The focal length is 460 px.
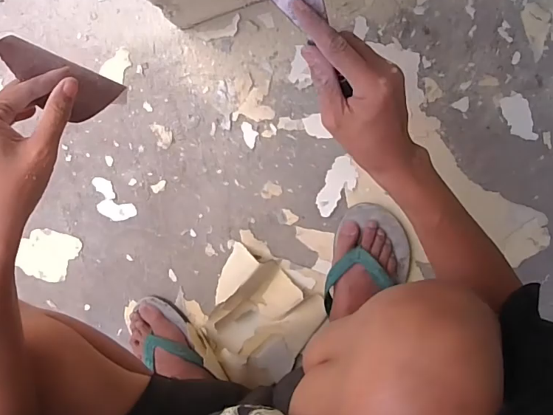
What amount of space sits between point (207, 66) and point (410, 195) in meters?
0.34

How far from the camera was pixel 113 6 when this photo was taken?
59.2cm

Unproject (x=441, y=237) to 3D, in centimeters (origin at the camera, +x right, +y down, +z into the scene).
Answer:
(13.8, 3.0, 36.4)

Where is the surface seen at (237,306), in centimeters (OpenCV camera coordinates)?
(-5.1, 14.0, 62.5)

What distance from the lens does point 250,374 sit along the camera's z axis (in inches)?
24.40

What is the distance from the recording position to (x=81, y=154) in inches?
24.50

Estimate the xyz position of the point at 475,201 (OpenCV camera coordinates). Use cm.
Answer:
(26.8, 0.3, 57.2)

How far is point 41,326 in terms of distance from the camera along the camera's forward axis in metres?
0.36

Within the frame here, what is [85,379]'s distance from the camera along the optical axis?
0.35 metres

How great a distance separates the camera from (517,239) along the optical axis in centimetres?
58.0

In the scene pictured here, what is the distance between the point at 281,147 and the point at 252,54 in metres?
0.13

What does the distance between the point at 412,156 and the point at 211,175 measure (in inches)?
12.68

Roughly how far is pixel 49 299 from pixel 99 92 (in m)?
0.47

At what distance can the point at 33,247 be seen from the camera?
0.67m

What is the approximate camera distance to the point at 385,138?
0.33m

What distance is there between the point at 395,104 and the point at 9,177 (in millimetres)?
276

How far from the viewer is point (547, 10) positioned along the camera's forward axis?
20.14 inches
